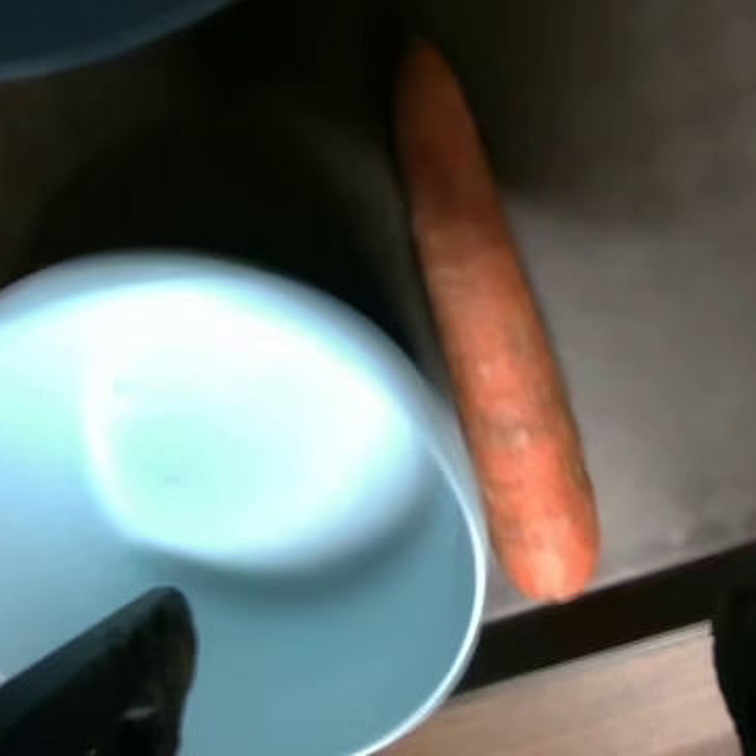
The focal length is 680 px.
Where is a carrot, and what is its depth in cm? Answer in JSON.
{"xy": [521, 433], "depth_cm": 15.2}
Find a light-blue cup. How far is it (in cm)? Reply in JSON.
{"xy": [177, 429], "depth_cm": 17.2}
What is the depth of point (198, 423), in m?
0.171
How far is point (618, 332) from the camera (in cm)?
17.2
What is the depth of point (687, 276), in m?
0.167
